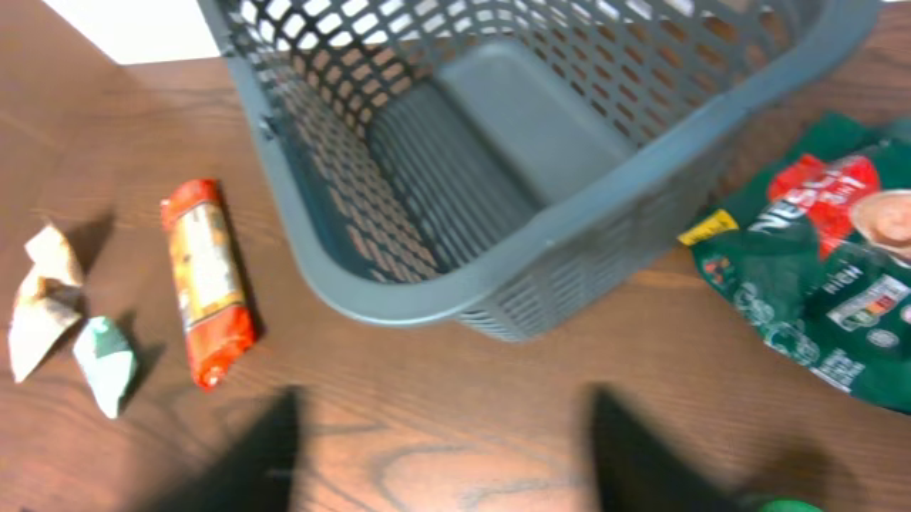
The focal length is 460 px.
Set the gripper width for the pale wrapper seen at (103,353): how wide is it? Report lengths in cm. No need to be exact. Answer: 7 cm
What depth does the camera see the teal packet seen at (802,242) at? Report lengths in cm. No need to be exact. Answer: 35 cm
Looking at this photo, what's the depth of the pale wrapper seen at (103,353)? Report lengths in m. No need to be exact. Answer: 0.57 m
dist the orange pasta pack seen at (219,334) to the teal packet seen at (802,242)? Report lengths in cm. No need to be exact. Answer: 57 cm
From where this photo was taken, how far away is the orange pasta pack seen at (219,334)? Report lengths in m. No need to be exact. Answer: 0.53 m
